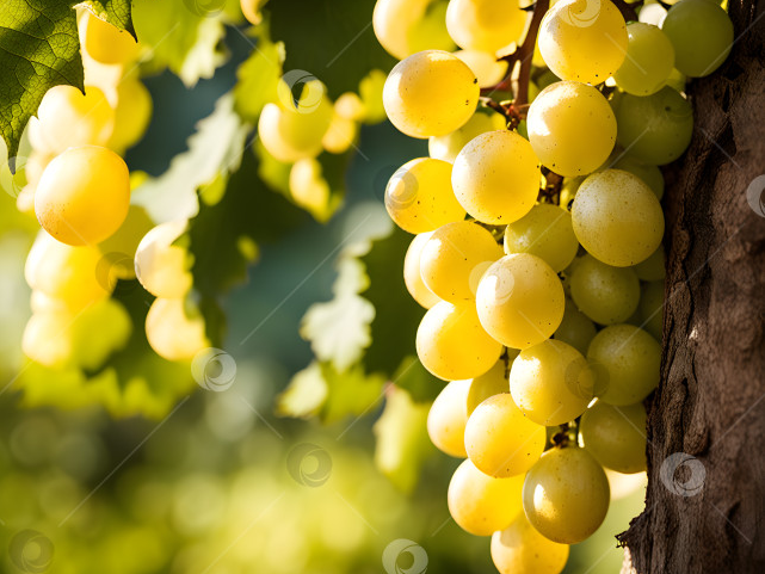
The camera's distance to the yellow grape near column 84, row 195 comes out to 0.24 meters.
The yellow grape near column 84, row 195 has a width of 0.02 meters.
